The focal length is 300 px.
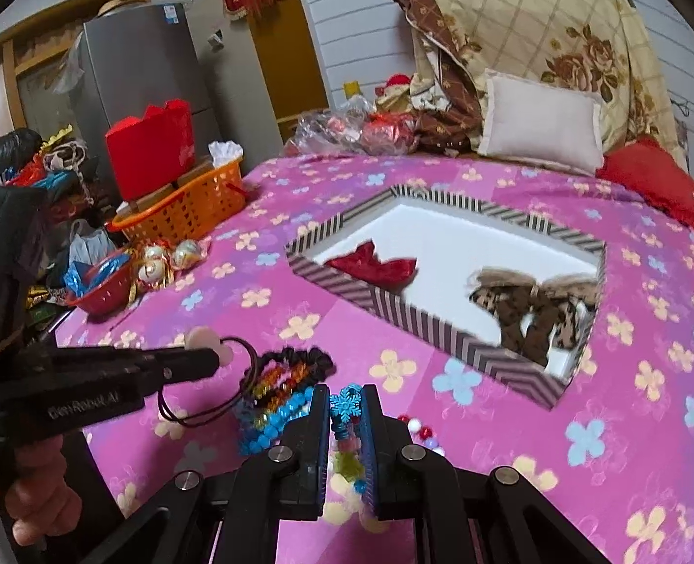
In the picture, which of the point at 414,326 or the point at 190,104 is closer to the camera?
the point at 414,326

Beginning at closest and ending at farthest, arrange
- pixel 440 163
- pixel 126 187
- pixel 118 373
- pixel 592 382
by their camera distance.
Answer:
pixel 118 373, pixel 592 382, pixel 126 187, pixel 440 163

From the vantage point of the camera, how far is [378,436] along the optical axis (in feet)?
0.273

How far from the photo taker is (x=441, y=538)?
42 mm

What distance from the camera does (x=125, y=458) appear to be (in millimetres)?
195

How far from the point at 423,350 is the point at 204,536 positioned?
0.223 metres

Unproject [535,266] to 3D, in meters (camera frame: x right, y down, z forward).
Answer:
(0.218, -0.024, 0.304)

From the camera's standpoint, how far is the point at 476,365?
215 millimetres

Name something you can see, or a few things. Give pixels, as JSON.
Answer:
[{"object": "thin hair tie", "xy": [217, 390]}, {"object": "beaded bracelet", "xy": [345, 405]}]

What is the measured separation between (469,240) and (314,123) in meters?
0.785

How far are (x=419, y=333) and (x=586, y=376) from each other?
0.509 ft

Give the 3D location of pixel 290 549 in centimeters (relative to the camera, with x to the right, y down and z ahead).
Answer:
(-3.4, 16.5, 13.1)

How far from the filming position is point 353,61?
105.9 centimetres

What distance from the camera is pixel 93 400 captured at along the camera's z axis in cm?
7.5

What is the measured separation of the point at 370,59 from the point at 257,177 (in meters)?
0.774

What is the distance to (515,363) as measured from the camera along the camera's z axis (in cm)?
17.8

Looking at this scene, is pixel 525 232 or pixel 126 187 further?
pixel 126 187

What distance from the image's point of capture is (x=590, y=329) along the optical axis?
17.6 cm
